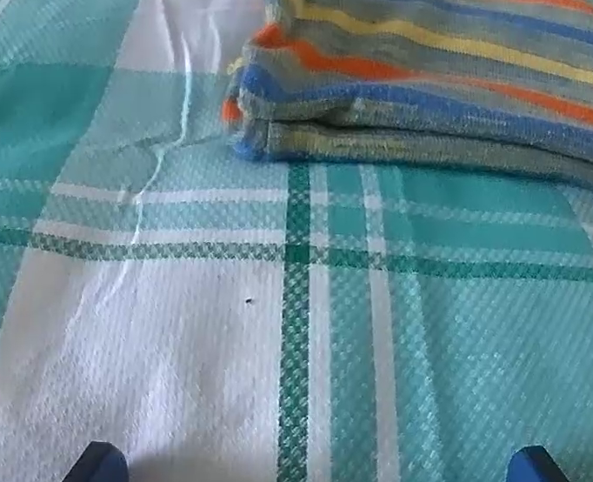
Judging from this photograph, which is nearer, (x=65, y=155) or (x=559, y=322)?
(x=559, y=322)

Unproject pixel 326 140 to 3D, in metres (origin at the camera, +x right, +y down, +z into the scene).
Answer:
(0.009, -0.032, 0.170)

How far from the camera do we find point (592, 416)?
0.122m

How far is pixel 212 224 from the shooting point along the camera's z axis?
0.493 feet

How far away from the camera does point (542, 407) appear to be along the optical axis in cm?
12.3

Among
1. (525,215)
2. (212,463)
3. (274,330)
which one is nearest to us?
(212,463)

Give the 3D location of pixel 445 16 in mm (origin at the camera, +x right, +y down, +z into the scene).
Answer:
(62, -97, 210)

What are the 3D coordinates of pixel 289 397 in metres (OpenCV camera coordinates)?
(-0.002, 0.036, 0.121)

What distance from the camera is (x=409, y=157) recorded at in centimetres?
17.1

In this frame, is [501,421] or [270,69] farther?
[270,69]

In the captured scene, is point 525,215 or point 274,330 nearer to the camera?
point 274,330

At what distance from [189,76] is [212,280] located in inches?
3.90

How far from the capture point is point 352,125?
173 millimetres

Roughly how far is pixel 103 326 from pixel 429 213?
0.324 ft

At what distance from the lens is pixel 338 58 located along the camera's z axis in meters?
0.184

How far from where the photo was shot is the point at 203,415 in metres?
0.117

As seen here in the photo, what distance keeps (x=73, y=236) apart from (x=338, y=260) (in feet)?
0.250

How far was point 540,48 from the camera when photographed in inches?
8.04

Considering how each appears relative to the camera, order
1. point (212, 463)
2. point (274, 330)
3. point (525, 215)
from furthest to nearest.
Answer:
1. point (525, 215)
2. point (274, 330)
3. point (212, 463)

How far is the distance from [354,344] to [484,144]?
0.286 feet

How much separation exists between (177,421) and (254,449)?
0.061 ft

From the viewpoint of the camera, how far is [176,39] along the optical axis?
0.697 ft
